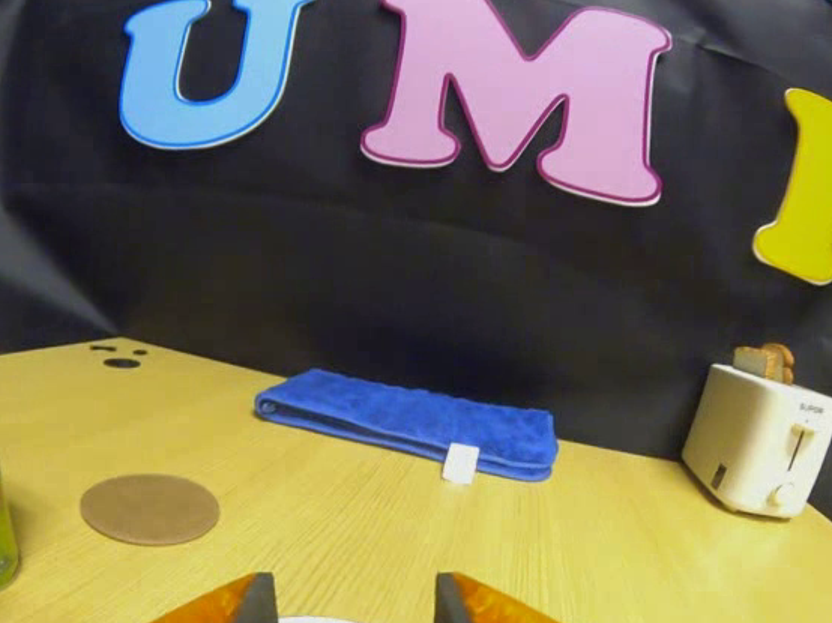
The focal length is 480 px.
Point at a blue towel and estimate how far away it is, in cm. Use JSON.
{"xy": [413, 421], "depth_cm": 48.4}
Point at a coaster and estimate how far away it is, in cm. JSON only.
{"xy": [153, 511], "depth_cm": 26.2}
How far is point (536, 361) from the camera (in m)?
0.530
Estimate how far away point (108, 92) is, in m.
0.524
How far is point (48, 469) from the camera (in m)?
0.285
